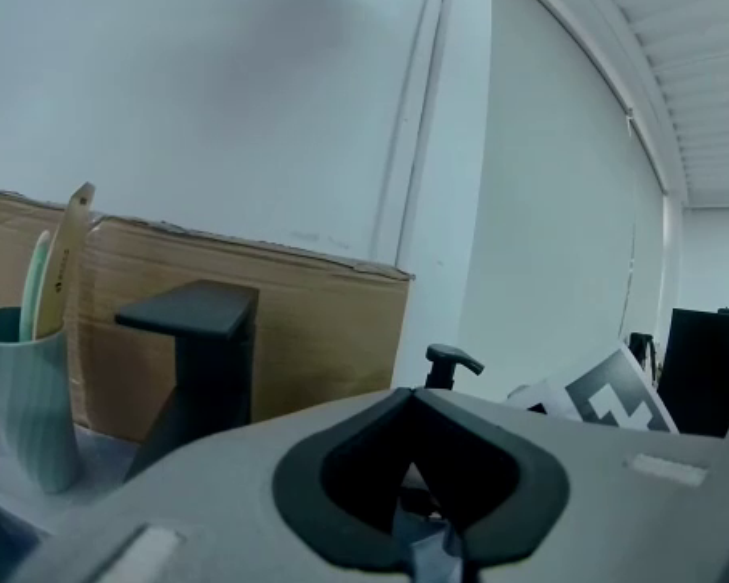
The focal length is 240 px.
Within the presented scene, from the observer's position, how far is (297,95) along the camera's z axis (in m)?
0.225

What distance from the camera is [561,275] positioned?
71.5 centimetres

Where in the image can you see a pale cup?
(24, 395)

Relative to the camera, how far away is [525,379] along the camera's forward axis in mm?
726

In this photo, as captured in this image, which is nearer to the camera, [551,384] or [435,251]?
[551,384]

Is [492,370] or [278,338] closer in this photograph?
[278,338]

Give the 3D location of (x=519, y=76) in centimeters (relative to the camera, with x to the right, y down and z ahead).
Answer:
(50.9, -75.1, 54.9)

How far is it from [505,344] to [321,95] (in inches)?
29.55

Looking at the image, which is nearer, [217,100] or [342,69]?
[217,100]

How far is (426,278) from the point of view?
0.894 feet

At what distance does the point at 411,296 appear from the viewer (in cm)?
26.9

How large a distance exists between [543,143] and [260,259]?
0.945m

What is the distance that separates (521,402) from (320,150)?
28.0 centimetres

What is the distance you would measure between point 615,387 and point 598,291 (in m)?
1.285

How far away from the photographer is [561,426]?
5.9 cm

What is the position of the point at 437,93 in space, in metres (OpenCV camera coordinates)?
(0.086, -0.257, 0.248)

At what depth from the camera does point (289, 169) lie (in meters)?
0.237

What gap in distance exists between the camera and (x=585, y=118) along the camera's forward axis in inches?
27.52
